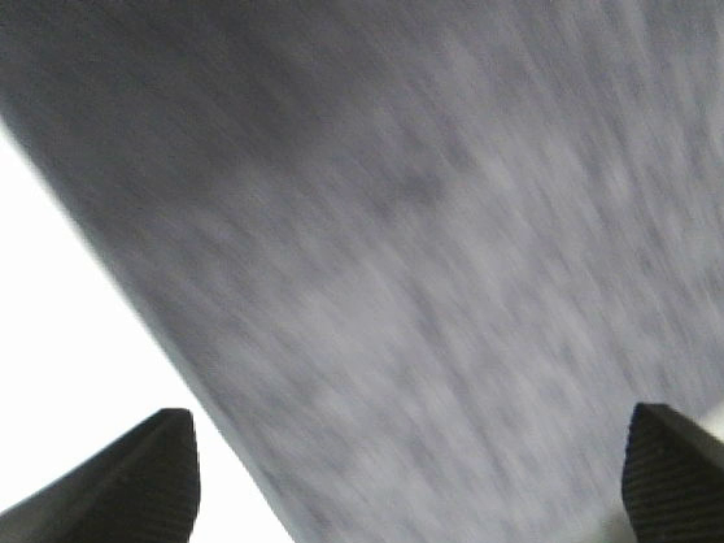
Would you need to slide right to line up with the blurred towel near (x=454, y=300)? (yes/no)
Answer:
yes
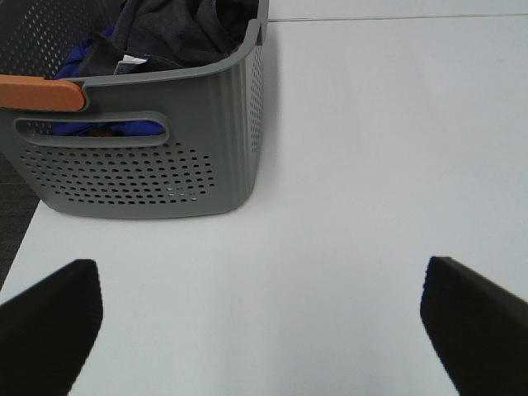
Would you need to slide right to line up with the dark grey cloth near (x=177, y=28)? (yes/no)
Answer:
no
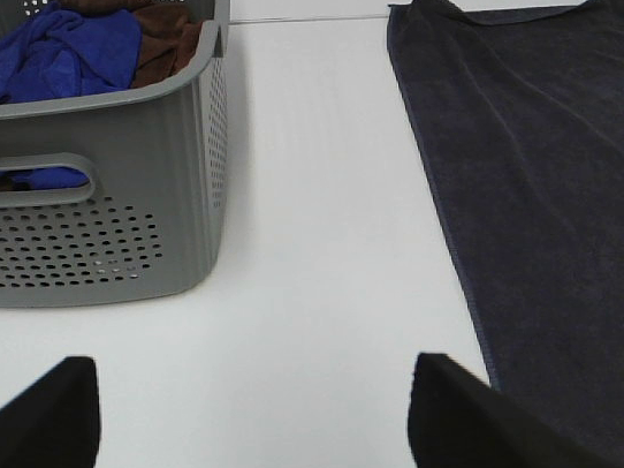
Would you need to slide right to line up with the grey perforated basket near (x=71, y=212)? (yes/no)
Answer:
no
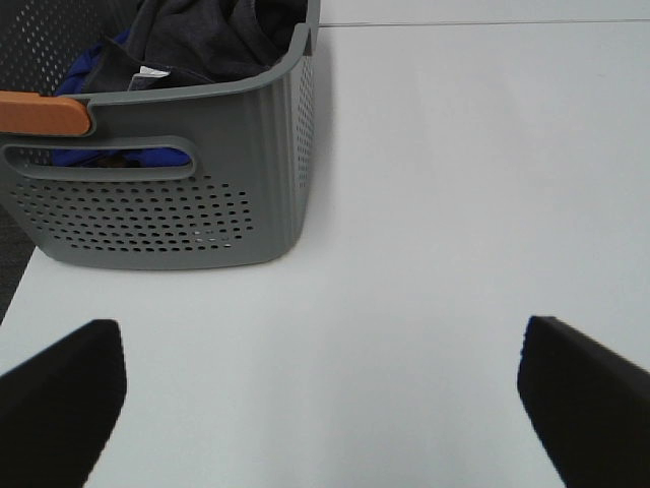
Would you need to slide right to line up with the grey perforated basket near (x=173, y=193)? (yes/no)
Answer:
no
